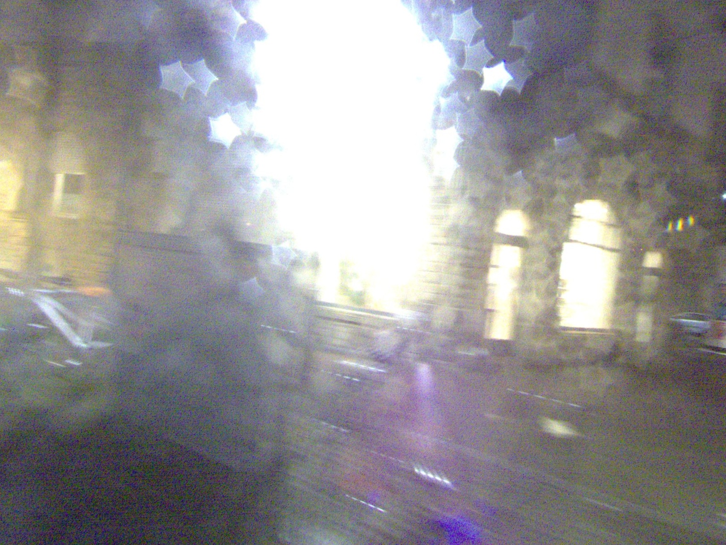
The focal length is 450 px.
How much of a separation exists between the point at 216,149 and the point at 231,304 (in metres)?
7.37

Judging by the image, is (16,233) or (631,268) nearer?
(631,268)

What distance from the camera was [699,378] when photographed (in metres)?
8.76

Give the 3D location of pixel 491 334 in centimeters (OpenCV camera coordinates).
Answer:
(219, 102, 746)

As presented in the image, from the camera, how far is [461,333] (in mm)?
6955

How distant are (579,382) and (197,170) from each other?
853 centimetres

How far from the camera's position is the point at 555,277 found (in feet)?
27.7

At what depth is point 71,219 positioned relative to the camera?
36.4ft

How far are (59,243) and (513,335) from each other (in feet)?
34.1

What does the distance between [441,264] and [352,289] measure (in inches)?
96.4

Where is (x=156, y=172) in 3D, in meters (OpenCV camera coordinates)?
(-4.26, -1.99, 9.63)

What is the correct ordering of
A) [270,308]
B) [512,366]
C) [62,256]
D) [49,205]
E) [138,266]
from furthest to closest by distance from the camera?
[62,256] → [512,366] → [49,205] → [138,266] → [270,308]

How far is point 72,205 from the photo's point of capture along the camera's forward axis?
11.3 m

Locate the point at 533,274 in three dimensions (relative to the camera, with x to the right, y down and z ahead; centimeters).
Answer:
(318, 3, 817)

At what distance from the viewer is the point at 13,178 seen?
11.5 m

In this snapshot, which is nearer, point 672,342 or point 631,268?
point 631,268

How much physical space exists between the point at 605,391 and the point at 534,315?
1.89 metres

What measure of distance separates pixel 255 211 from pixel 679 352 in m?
11.2

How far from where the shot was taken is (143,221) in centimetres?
1028

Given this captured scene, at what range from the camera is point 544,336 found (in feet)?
27.4

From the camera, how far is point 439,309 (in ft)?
23.2

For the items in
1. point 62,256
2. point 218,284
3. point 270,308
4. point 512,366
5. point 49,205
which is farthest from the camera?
point 62,256

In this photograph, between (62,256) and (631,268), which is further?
(62,256)
